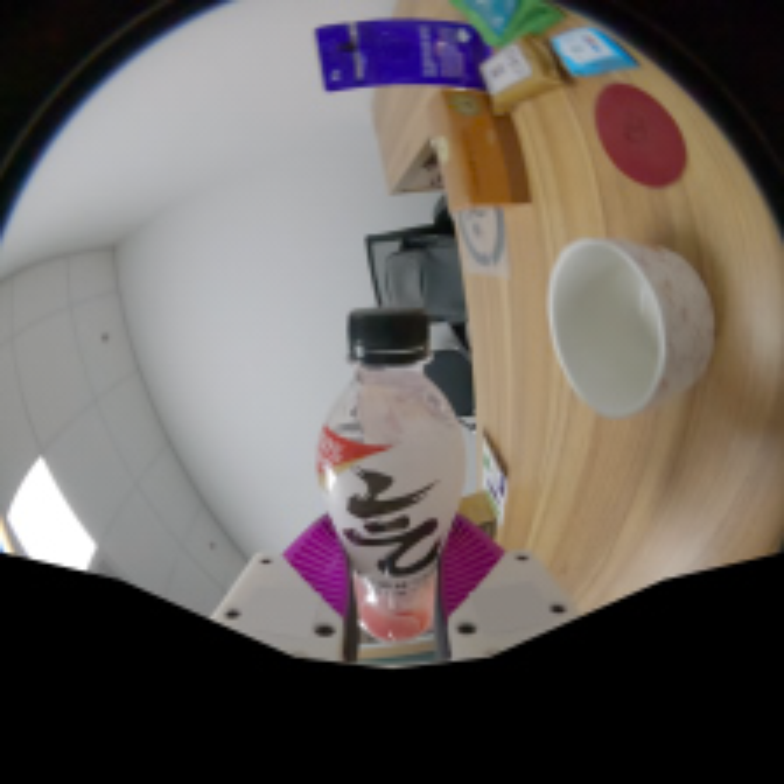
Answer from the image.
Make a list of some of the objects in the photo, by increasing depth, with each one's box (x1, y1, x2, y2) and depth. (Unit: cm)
- brown cardboard box: [458, 490, 497, 539]; 67.5 cm
- black office chair: [364, 200, 476, 420]; 108.2 cm

